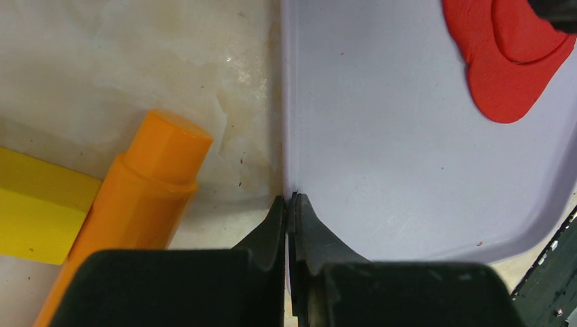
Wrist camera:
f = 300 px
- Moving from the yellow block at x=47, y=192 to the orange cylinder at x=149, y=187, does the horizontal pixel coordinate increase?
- Yes.
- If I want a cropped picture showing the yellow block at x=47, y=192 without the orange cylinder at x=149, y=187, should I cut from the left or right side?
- Right.
